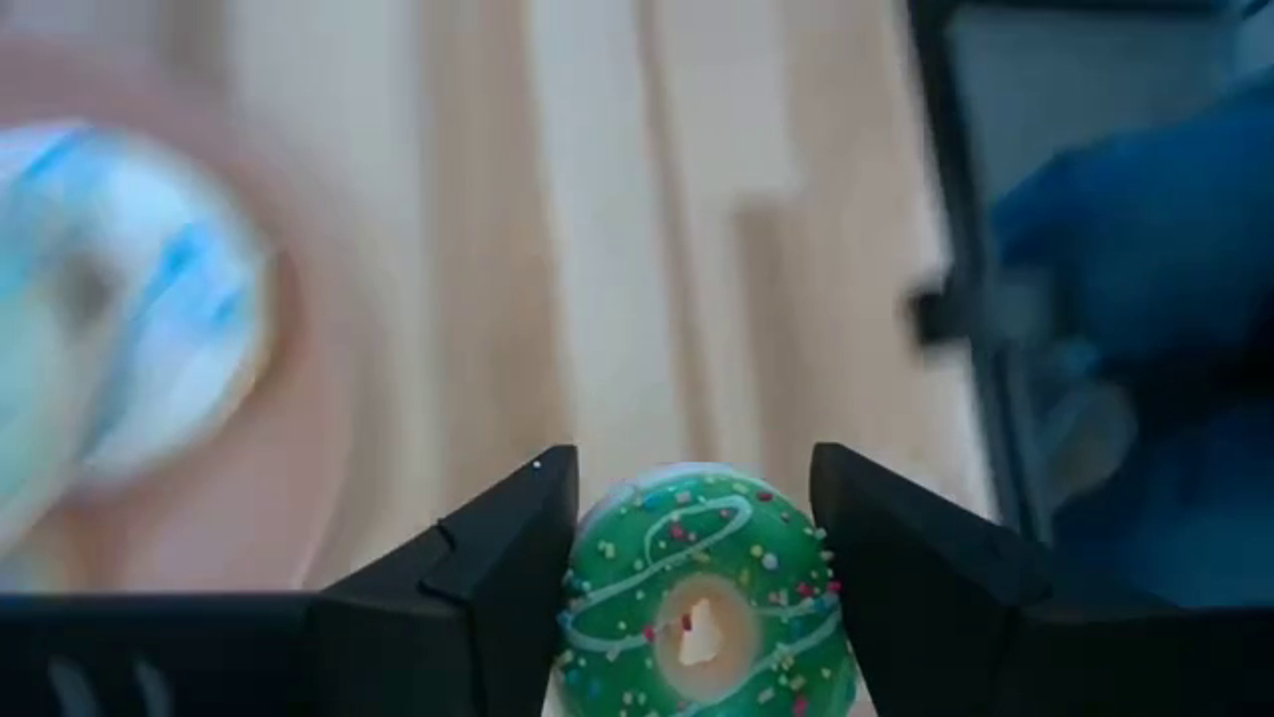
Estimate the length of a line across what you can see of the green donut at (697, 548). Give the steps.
Actual size ≈ 3.8 cm
Edge pixels: (566, 590), (839, 590)
Apparent size = 839 - 566 = 273 px
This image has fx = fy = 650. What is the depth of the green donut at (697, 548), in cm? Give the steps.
Depth = focal length * actual size / apparent size = 650 * 3.8 / 273 = 9.0 cm
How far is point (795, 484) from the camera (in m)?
0.203
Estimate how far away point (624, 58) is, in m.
0.211
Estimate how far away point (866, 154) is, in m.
0.227
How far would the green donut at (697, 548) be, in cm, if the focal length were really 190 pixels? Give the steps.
Depth = focal length * actual size / apparent size = 190 * 3.8 / 273 = 2.6 cm
